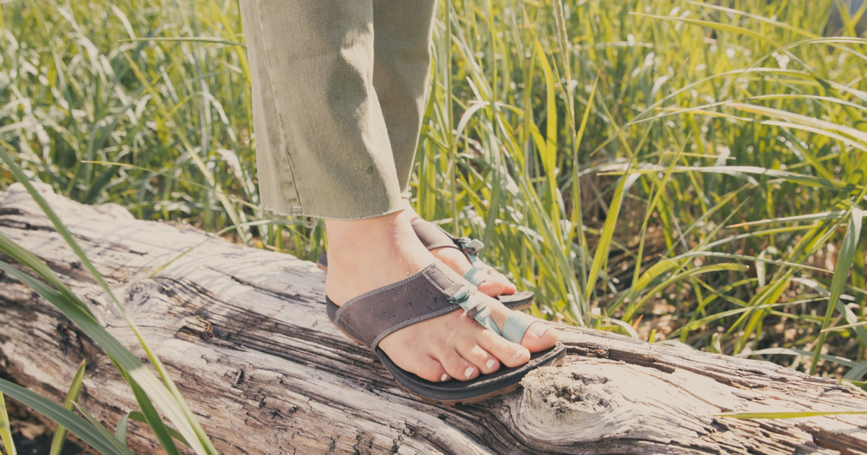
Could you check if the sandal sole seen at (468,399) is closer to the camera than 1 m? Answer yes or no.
Yes
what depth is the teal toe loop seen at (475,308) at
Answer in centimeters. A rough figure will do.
About 69 cm
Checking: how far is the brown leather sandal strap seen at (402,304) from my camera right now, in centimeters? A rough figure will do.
About 69 cm
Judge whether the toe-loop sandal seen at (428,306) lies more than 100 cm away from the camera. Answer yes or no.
No
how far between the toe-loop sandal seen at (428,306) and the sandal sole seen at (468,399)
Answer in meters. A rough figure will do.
About 0.09 m
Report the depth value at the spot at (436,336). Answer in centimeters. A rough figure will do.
About 68 cm
